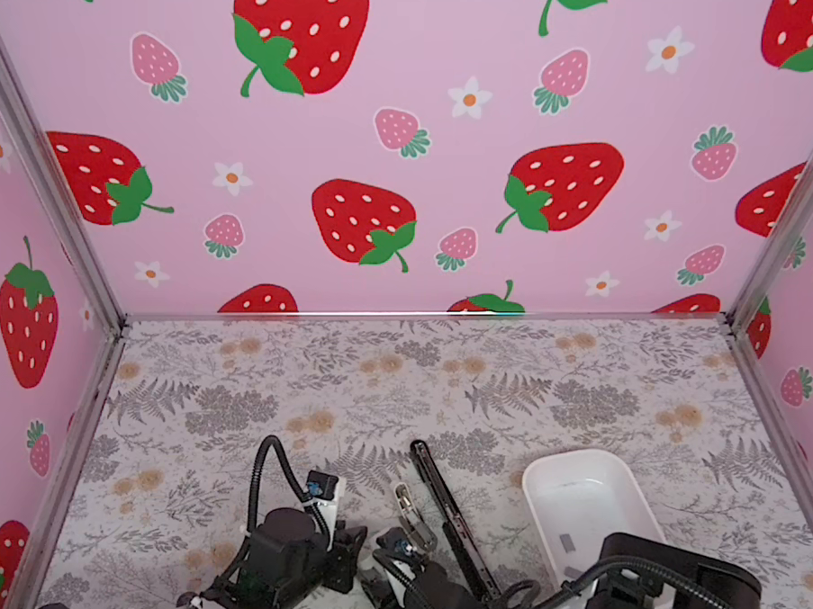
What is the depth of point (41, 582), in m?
0.921
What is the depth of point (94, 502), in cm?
99.9
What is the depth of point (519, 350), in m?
1.190
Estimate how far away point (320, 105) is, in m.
0.956
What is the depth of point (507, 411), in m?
1.103
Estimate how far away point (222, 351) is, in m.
1.191
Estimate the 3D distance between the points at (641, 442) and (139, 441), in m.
0.815
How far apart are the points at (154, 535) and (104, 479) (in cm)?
13.8
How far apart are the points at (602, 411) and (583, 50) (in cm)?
55.2
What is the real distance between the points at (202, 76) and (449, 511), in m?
0.715
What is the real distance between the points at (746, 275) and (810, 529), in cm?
47.4
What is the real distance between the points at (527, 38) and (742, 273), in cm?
61.8
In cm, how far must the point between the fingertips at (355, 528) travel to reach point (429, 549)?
12.0
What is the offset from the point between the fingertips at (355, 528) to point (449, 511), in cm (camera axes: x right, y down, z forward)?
13.5, -1.2, 5.8
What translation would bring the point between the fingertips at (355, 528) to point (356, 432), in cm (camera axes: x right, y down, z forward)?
-0.7, -11.9, 17.4
